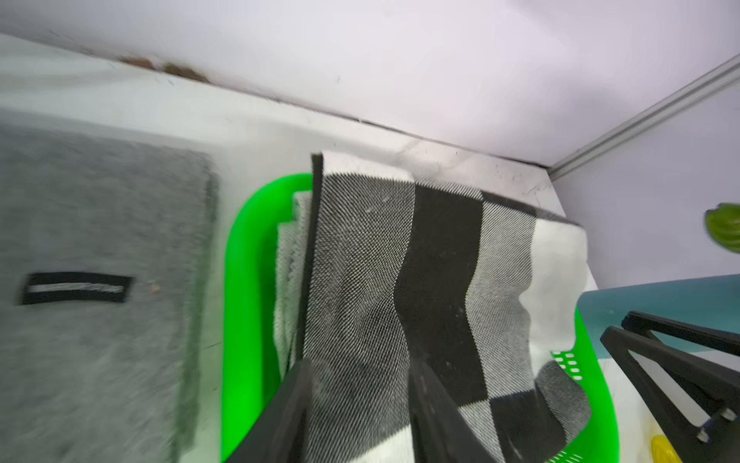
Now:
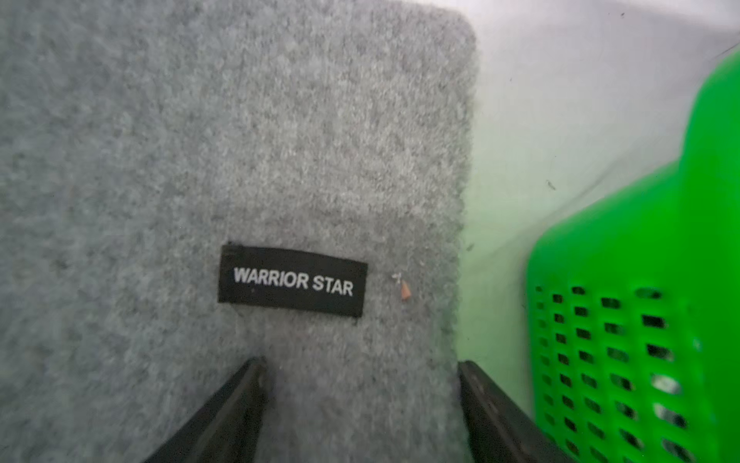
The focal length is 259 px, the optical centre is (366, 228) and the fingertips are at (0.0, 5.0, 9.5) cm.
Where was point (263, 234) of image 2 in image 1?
[59, 265]
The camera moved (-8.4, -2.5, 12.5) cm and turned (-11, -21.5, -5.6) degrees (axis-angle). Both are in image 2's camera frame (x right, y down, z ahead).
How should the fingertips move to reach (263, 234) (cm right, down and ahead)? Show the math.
Same point in image 1: (59, 265)
Lens distortion: small, but non-square pixels can throw off triangulation
Depth ≈ 10.2 cm
Right of the camera = (x - centre x) × depth / focal length = (263 - 366) × 10.2 / 259 = -4.1 cm
Down from the camera = (y - centre y) × depth / focal length = (234 - 228) × 10.2 / 259 = 0.2 cm
Offset = (right, down, depth) - fingertips = (-4.1, 0.2, 10.2) - (0.0, 5.0, 9.5) = (-4.1, -4.8, 0.7) cm
Would the fingertips close on that exact spot? no
